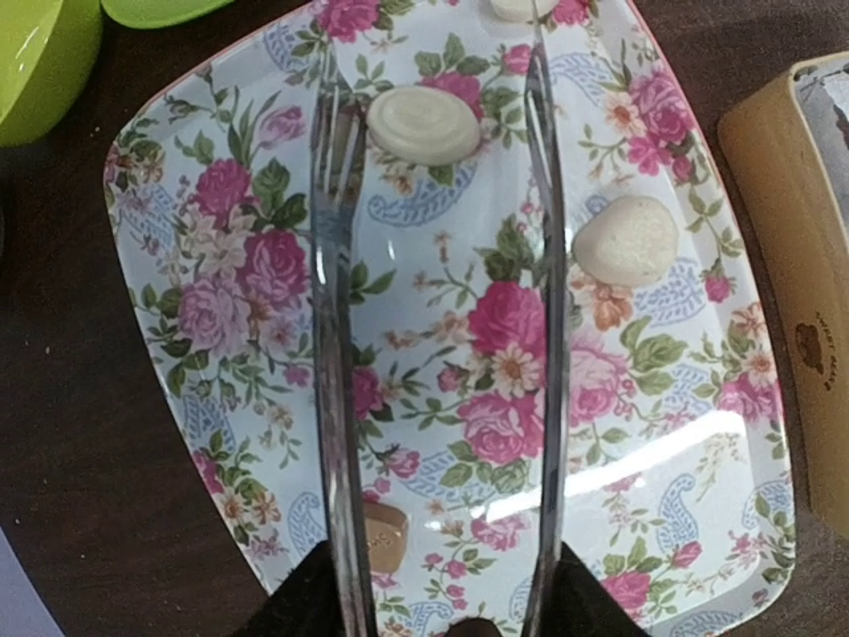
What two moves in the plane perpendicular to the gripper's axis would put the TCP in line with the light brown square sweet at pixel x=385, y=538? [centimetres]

2.0 to the left and 4.4 down

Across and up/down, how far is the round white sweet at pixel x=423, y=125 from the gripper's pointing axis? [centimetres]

0.6 to the left and 9.2 up

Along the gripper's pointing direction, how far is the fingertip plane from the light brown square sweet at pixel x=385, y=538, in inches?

1.7

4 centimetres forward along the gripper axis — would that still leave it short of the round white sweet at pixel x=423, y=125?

yes

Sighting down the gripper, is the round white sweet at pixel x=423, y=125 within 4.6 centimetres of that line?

no

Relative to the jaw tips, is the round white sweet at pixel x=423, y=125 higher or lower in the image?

higher

